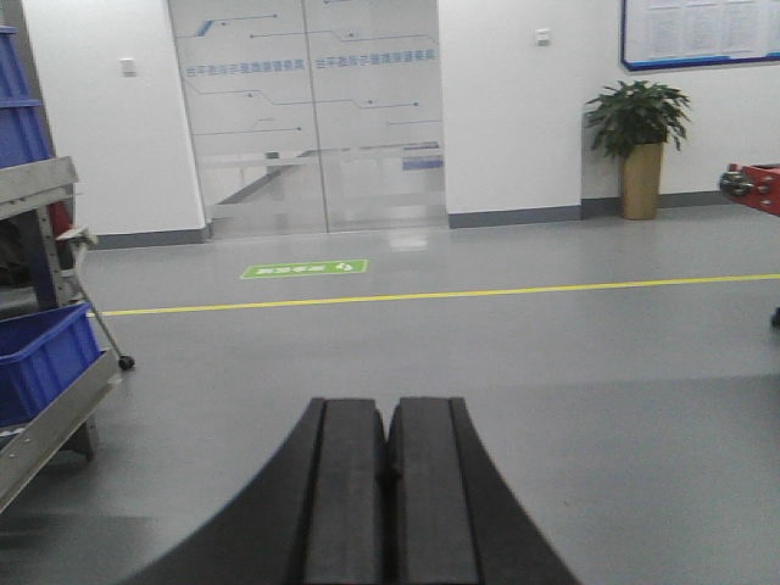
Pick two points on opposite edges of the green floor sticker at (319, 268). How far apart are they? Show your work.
True span: about 73.3 cm
Edge pixels: (244, 272), (367, 266)
Apparent span = sqrt((367 - 244)^2 + (272 - 266)^2) = 123 px
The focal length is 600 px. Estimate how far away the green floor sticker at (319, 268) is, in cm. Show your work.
Depth = focal length * true span / apparent span = 600 * 73.3 / 123 = 357.6 cm
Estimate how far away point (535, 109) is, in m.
4.153
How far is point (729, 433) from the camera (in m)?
1.689
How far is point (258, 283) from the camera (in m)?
3.357
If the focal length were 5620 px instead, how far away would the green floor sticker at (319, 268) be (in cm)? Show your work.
Depth = focal length * true span / apparent span = 5620 * 73.3 / 123 = 3349.2 cm
